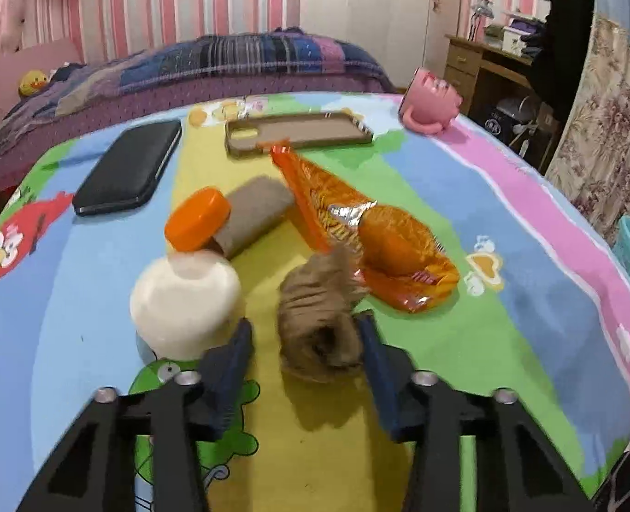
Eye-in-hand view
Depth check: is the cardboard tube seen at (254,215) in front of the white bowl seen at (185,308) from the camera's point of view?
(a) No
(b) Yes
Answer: a
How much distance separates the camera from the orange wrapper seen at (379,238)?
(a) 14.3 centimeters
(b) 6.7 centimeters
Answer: a
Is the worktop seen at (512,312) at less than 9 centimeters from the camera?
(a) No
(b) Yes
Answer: a
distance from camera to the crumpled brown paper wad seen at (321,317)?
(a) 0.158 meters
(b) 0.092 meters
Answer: b
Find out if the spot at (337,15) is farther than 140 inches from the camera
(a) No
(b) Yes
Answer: a
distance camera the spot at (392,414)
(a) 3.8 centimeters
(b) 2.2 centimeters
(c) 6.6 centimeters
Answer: c
